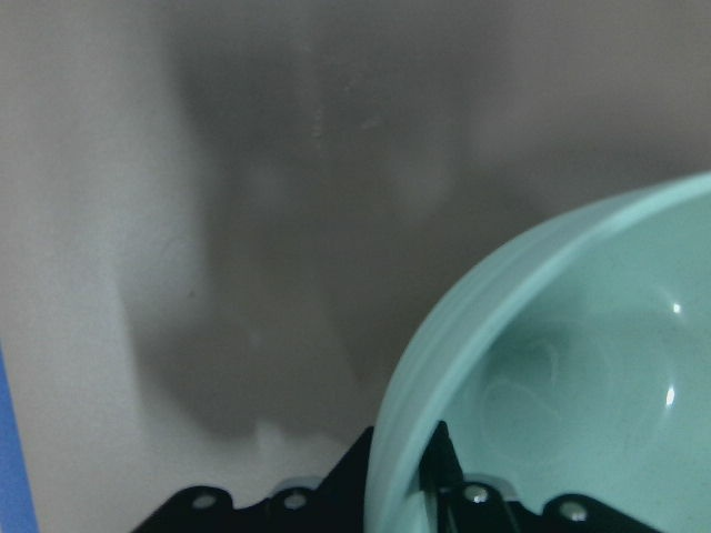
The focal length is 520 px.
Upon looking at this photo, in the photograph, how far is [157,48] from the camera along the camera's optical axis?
13.1 centimetres

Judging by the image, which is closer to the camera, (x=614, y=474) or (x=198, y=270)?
(x=198, y=270)

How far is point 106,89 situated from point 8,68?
0.075ft

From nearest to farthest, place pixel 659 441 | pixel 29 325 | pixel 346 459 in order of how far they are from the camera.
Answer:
pixel 346 459 < pixel 29 325 < pixel 659 441

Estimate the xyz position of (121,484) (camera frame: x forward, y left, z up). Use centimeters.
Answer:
(15.3, 7.0, -6.4)

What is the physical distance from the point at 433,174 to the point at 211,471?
111 millimetres

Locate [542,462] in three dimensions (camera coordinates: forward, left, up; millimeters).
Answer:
(167, -60, -63)

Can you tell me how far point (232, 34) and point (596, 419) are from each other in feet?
0.520

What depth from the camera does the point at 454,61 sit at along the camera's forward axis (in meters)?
0.143

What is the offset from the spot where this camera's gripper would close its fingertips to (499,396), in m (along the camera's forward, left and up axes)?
(0.002, -0.032, 0.017)

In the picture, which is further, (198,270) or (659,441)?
(659,441)

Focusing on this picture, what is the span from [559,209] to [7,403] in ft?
0.553

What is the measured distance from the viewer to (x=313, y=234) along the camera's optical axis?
14.7 centimetres

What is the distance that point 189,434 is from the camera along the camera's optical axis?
0.153m

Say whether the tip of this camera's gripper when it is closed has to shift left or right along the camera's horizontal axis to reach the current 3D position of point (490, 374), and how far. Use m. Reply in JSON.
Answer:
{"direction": "right", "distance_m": 0.028}

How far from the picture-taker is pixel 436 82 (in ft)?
0.470

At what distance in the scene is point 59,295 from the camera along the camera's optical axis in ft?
0.456

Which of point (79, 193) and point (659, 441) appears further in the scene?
point (659, 441)

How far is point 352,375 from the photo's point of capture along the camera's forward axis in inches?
6.16

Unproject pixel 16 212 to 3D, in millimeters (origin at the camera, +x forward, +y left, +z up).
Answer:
(133, 89, 15)

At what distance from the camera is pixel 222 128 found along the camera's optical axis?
5.40 inches

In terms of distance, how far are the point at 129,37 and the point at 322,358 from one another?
0.100 metres

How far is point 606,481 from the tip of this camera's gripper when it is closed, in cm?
7.1

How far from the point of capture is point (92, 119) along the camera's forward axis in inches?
5.18

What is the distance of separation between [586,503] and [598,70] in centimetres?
11.7

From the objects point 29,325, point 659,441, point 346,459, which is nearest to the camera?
point 346,459
